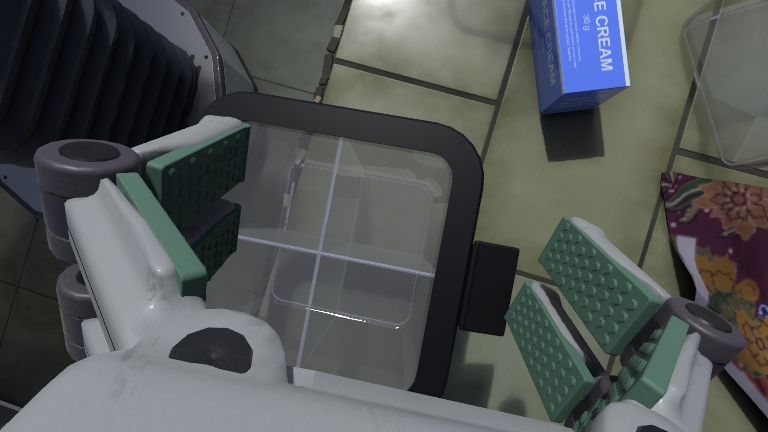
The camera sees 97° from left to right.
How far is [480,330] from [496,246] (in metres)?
0.04

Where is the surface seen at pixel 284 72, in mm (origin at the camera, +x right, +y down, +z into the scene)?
(-288, -416, 994)

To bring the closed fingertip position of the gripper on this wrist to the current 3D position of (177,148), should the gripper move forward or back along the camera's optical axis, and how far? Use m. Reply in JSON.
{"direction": "back", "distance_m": 0.048}

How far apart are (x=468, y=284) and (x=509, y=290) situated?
2.0 centimetres

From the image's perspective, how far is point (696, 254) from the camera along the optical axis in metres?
0.24

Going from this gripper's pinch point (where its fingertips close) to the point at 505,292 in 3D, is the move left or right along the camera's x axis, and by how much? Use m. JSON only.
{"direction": "right", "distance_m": 0.053}

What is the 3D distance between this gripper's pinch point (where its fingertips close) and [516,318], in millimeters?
60

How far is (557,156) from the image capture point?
255mm

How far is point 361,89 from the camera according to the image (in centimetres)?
26.7

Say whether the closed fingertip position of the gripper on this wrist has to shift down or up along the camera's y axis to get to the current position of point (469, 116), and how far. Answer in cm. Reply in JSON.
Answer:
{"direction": "up", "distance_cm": 8.2}

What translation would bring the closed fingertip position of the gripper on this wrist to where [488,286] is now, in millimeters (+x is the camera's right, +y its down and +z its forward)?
(44, 26, 29)

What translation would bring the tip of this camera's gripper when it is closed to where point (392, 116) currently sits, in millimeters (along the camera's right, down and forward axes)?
(0, -53, 31)

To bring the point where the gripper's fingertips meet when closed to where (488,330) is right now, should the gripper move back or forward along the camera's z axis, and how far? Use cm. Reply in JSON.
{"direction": "forward", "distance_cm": 2.9}

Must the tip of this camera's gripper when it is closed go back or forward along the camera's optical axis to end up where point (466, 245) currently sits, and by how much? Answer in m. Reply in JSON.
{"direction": "forward", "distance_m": 0.027}

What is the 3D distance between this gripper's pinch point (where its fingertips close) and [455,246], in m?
0.04

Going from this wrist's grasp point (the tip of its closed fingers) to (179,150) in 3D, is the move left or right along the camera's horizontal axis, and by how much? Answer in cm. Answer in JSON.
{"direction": "left", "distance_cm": 5.2}

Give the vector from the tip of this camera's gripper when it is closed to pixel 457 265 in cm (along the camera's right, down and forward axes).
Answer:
(3.0, 1.6, 2.7)

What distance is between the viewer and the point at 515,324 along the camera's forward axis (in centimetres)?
13.6

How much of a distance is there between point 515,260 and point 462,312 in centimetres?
3.4

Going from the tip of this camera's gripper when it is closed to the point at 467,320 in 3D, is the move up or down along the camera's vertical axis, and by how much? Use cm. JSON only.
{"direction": "down", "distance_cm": 4.2}
